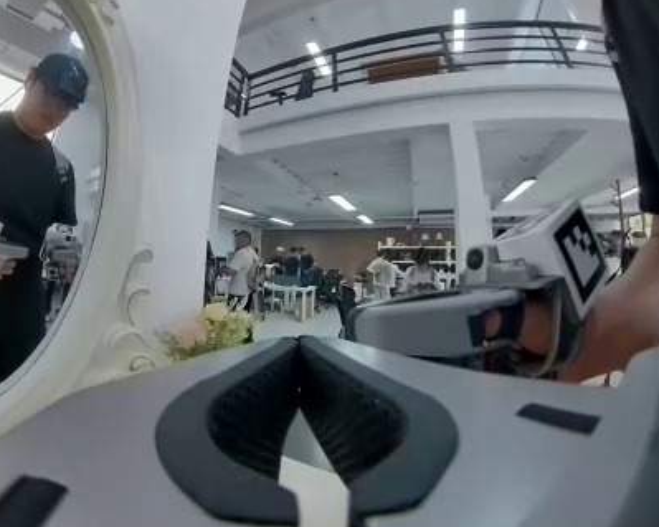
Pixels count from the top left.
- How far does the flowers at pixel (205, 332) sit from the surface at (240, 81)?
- 3.38 m
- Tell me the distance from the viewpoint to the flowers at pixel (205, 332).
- 0.41 m
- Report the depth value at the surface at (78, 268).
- 0.25 m
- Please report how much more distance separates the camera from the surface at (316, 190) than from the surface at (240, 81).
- 1.50 m
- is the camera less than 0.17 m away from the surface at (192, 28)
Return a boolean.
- false
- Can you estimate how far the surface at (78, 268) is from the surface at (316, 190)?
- 4.00 m
